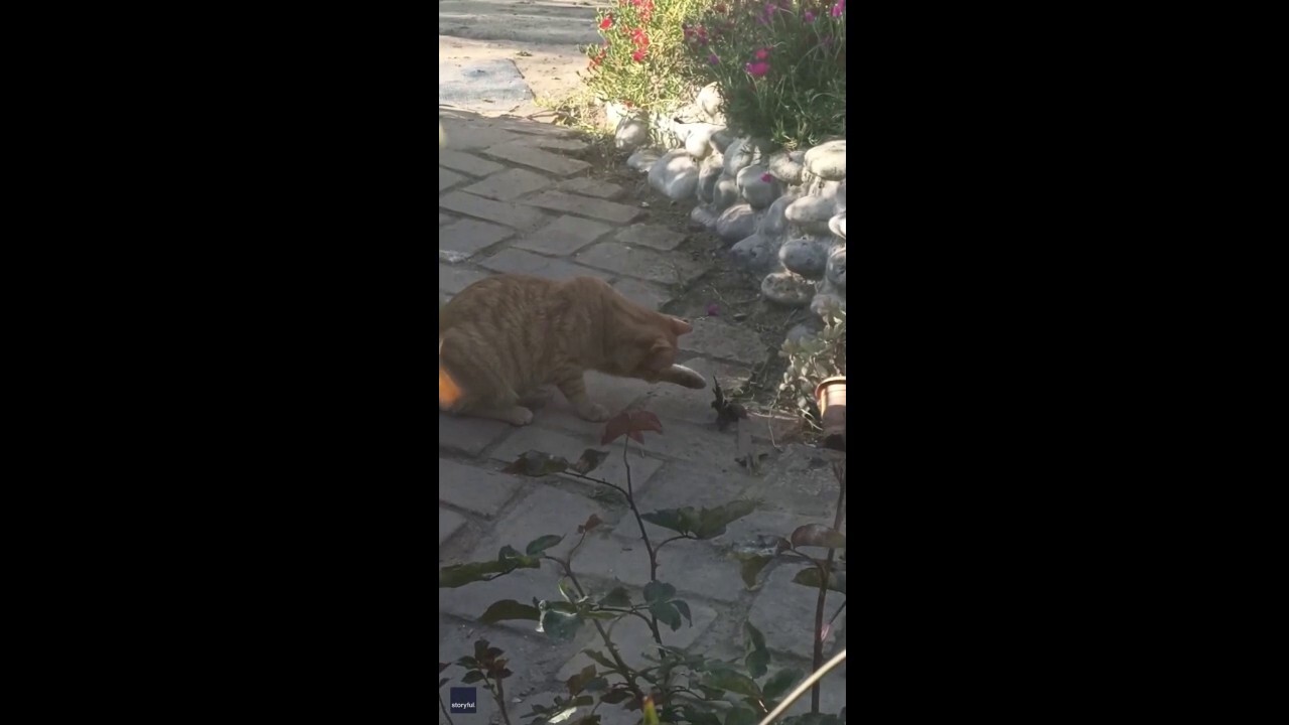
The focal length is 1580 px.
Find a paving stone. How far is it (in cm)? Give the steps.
Pixel: (672, 563)
Opposite edges: (579, 549), (741, 578)
Size in the image = sqrt((741 - 579)^2 + (578 - 549)^2) = 165 px
Real size: about 22.4 cm
Distance from the camera = focal length * real size / size in the image = 1580 * 22.4 / 165 = 214.5 cm
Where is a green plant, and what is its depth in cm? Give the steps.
Pixel: (814, 364)
Opposite edges: (796, 407), (838, 310)
Size in the image = sqrt((838 - 796)^2 + (407 - 310)^2) = 106 px
Real size: about 15.4 cm
Distance from the camera = focal length * real size / size in the image = 1580 * 15.4 / 106 = 229.5 cm
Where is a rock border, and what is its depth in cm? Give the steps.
Pixel: (751, 197)
Opposite edges: (620, 113), (845, 272)
Size in the image = sqrt((845 - 620)^2 + (272 - 113)^2) = 276 px
Real size: about 43.1 cm
Distance from the camera = focal length * real size / size in the image = 1580 * 43.1 / 276 = 246.7 cm
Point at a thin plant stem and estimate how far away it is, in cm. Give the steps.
Pixel: (823, 586)
Opposite edges: (813, 712), (843, 454)
Size in the image = sqrt((843 - 813)^2 + (712 - 454)^2) = 260 px
Real size: about 31.4 cm
Distance from the camera = focal length * real size / size in the image = 1580 * 31.4 / 260 = 190.8 cm
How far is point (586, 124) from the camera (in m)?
2.183
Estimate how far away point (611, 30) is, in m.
2.124
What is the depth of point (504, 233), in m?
2.086
